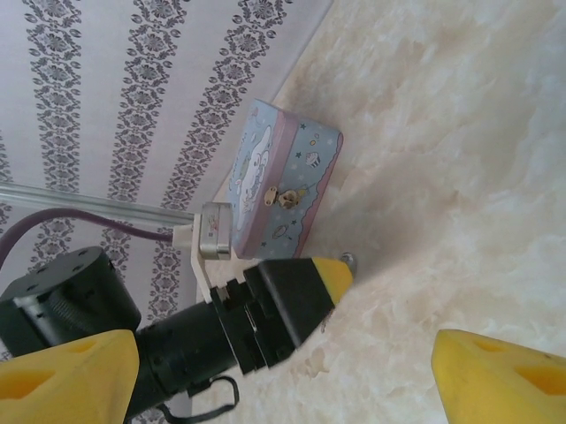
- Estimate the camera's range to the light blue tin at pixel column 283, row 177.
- 14.8 inches.
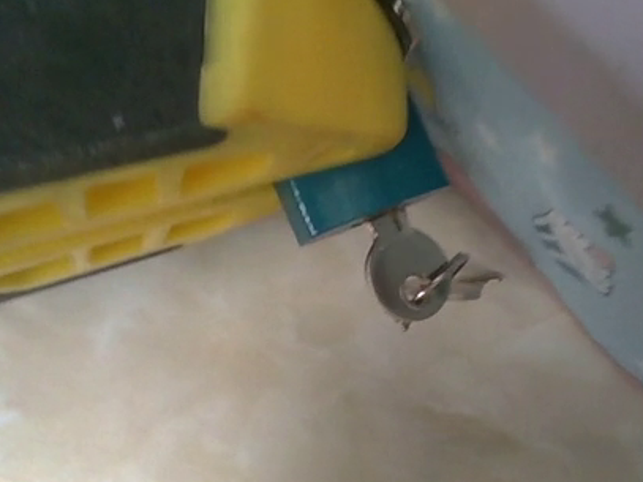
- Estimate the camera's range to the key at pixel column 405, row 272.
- 3.6 inches.
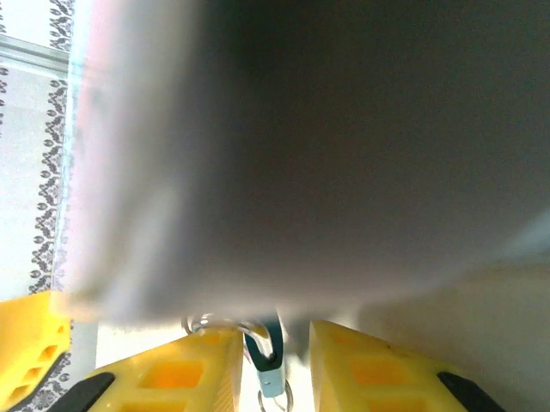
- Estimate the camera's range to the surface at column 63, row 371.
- 22.7 inches.
